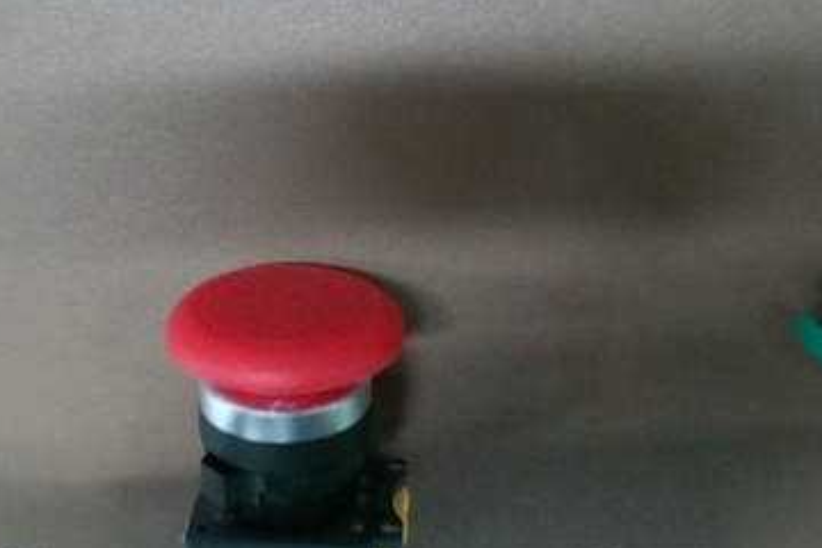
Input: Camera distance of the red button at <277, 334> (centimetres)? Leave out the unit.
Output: 13.3
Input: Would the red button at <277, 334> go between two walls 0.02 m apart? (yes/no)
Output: No
